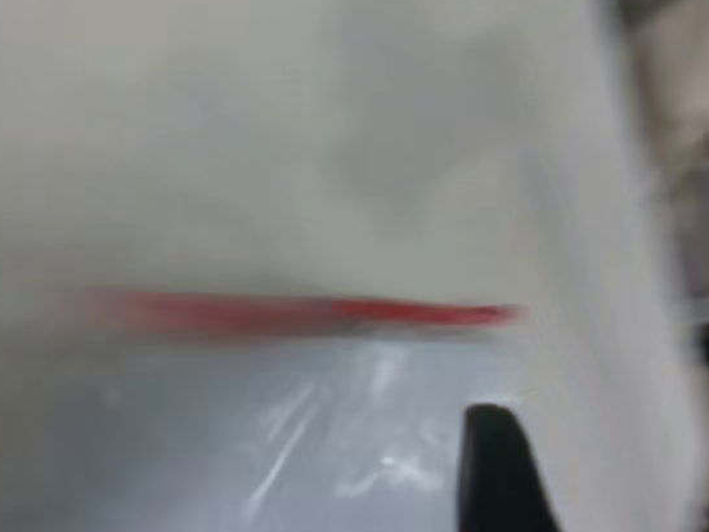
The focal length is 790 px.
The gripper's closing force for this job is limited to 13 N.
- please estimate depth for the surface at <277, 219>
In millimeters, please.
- approximately 318 mm
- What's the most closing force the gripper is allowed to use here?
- The closing force is limited to 13 N.
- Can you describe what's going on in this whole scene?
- The view is very blurry and mostly filled by a pale, greyish-white surface. A red streak runs across it, with a glossy grey area below that catches the light. A dark, rounded tip pokes in from the bottom, and a cluttered, indistinct background shows along the right edge.
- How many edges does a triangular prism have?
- Nine edges
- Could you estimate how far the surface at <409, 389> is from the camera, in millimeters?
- approximately 372 mm
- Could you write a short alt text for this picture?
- A blurry close-up shows a thin red strip along a shiny, see-through-looking area on a pale surface.
